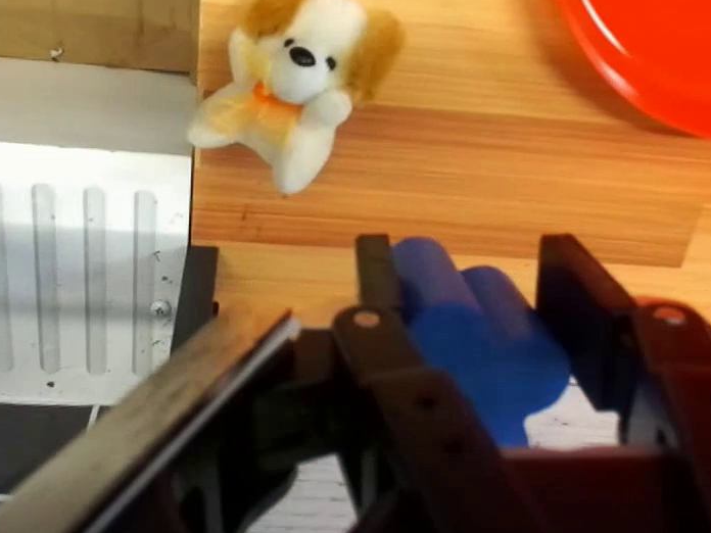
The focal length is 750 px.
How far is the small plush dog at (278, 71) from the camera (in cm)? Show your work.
Real size ≈ 4.5 cm
Endpoints: (229, 45), (351, 111)
Size in the image = √((351 - 229)² + (111 - 45)²) = 139 px
Distance = focal length × real size / size in the image = 750 × 4.5 / 139 = 24.3 cm
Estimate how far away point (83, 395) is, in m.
0.314
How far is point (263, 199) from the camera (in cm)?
28.3
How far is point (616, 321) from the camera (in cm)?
12.8
